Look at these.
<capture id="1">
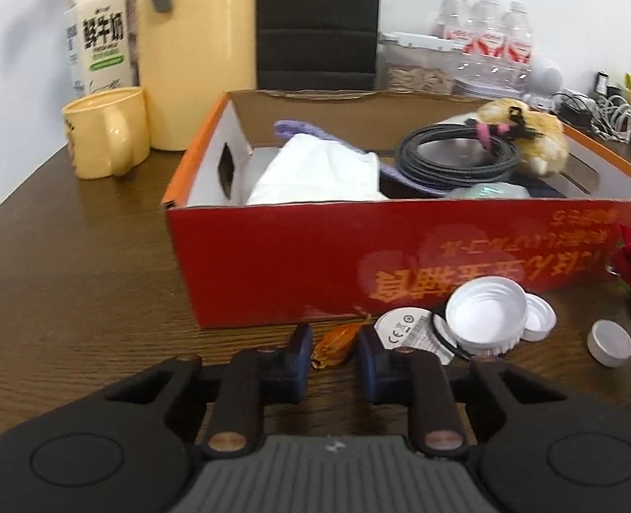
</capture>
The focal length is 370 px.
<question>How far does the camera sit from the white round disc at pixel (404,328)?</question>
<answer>170 mm</answer>
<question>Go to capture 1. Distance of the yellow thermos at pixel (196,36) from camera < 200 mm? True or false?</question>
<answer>False</answer>
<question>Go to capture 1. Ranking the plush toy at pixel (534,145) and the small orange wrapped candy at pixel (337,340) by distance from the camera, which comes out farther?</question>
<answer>The plush toy</answer>
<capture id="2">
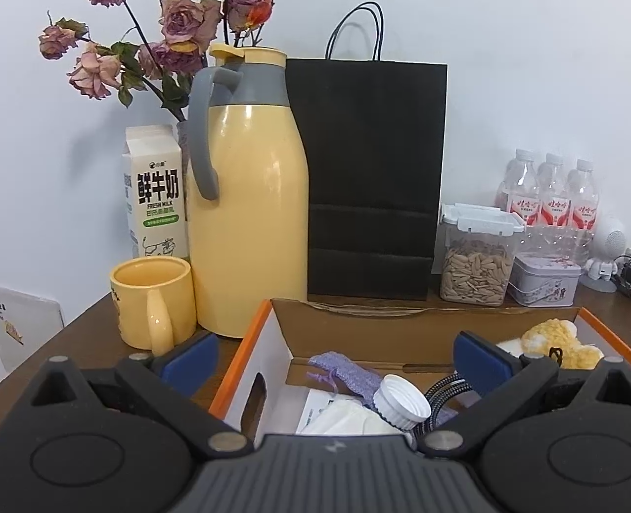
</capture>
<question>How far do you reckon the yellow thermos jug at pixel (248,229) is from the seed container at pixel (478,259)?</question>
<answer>308 mm</answer>
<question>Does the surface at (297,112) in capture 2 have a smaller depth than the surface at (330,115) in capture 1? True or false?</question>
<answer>False</answer>
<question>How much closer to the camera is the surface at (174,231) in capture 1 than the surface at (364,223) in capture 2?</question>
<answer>356 mm</answer>
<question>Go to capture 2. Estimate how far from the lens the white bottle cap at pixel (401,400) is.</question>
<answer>222 mm</answer>
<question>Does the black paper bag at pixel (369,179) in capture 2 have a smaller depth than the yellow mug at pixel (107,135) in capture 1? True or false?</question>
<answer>False</answer>
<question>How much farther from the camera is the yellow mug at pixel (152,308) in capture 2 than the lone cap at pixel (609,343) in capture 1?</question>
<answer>170 mm</answer>
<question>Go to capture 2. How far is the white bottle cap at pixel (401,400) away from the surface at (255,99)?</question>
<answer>303 mm</answer>
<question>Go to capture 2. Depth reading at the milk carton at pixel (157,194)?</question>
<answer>452 mm</answer>
